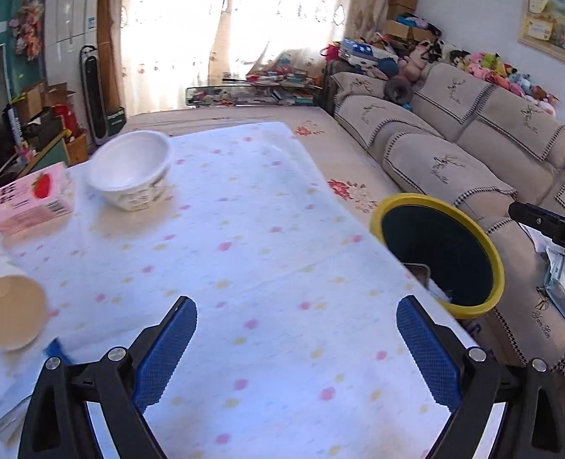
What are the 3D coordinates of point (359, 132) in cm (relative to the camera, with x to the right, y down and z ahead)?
(51.9, -66.4, 161.5)

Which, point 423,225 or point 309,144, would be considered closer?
point 423,225

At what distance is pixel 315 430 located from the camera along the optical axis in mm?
116

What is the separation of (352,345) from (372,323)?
0.025 metres

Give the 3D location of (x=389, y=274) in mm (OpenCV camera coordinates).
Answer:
(93, 39, 208)

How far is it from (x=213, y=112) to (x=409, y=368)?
86.87 inches

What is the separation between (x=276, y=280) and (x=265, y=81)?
2443 millimetres

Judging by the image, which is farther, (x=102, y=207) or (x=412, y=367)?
(x=102, y=207)

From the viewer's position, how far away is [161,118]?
1870 mm

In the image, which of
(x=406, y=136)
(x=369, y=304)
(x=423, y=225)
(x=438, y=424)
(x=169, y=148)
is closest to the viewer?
(x=438, y=424)

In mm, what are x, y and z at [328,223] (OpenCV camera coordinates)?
(44, -6, 246)

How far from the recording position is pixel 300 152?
13.85 inches

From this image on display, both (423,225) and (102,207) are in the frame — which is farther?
(423,225)

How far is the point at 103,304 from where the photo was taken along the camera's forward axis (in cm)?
15.7

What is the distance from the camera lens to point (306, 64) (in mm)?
2332

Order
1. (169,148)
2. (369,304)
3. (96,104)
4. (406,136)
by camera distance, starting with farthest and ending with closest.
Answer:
1. (96,104)
2. (406,136)
3. (169,148)
4. (369,304)

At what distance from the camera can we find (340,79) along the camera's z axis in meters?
1.850

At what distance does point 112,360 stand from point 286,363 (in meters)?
0.113

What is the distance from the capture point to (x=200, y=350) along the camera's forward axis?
0.483ft

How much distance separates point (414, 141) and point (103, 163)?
1.378 metres

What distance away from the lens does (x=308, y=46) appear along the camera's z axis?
219.0cm

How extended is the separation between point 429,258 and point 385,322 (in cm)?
33.0

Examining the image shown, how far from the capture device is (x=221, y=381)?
13.4 cm
